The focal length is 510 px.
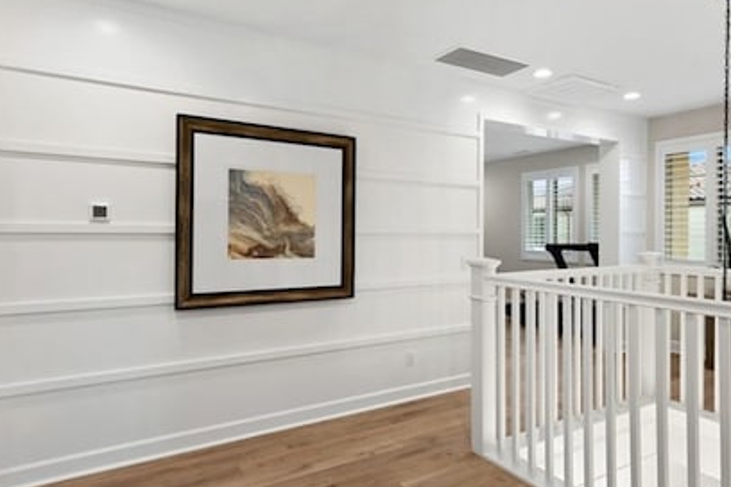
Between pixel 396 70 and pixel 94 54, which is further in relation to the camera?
pixel 396 70

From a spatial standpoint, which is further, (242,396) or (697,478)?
(242,396)

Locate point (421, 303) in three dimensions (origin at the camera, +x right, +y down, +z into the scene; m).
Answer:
(0.45, 0.46, 3.90)

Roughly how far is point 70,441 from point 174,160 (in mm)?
1592

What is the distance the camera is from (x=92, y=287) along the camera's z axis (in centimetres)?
287

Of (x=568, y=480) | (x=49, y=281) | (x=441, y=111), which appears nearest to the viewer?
(x=568, y=480)

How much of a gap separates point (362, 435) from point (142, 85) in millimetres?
2414

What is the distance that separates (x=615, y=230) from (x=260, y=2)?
4130 mm

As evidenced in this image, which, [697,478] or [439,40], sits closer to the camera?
[697,478]

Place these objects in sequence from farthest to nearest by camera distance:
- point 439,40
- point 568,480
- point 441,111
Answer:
1. point 441,111
2. point 439,40
3. point 568,480

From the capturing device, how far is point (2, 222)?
2682 mm

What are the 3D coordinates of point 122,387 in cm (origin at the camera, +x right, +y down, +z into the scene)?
(-132, 80, 296)

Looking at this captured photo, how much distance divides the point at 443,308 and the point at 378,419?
1.02m

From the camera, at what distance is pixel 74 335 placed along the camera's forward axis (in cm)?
284

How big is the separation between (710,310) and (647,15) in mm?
1961

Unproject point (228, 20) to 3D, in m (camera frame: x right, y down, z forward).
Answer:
(-0.80, -1.33, 3.16)

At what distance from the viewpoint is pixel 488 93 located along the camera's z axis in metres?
4.24

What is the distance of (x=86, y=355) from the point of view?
287 centimetres

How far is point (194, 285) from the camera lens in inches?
121

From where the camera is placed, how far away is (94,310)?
288cm

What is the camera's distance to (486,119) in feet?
13.9

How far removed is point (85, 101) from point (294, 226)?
4.26 ft

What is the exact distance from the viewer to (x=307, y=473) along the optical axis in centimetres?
273
